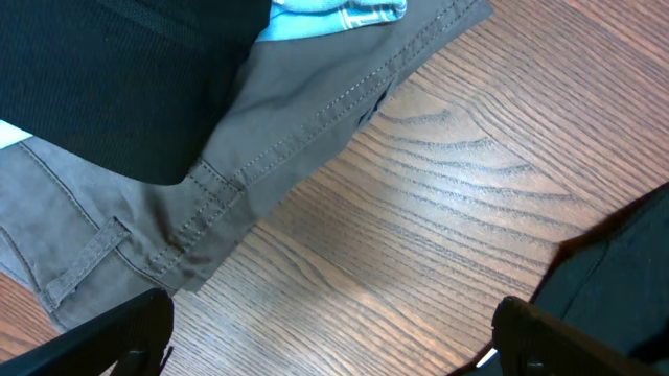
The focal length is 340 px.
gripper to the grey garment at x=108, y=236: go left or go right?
Left
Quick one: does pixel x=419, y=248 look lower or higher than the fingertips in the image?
Higher
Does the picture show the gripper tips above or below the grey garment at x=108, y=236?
Below
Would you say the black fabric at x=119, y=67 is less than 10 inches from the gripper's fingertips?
Yes
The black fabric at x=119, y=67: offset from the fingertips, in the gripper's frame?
71 millimeters to the left, 59 millimeters up and 47 millimeters forward
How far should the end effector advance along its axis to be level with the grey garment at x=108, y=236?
54 millimeters
